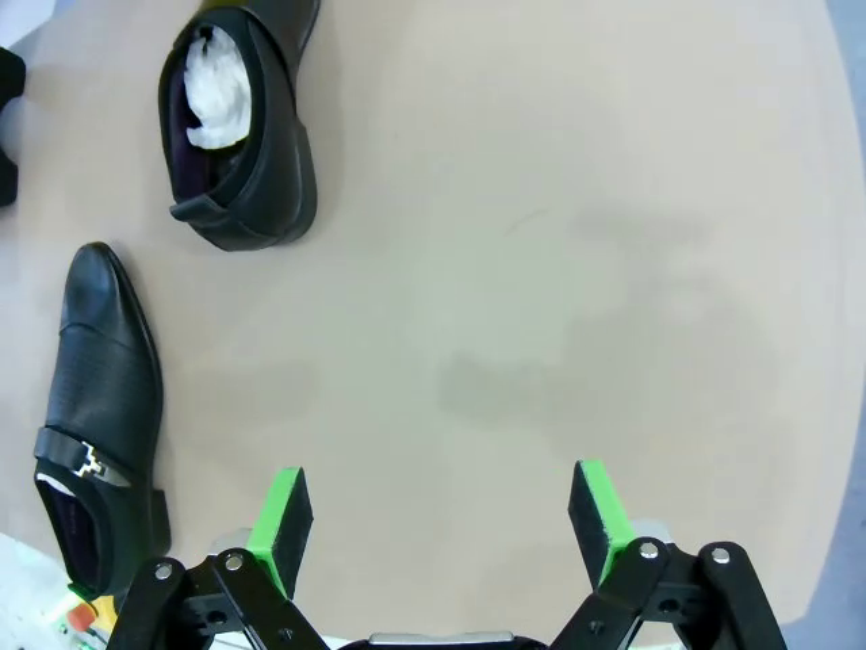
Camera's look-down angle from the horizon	79°
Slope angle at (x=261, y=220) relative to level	79°
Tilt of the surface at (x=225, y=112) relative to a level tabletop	34°
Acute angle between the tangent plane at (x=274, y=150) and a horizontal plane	84°
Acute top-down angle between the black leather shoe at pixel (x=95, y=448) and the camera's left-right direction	87°
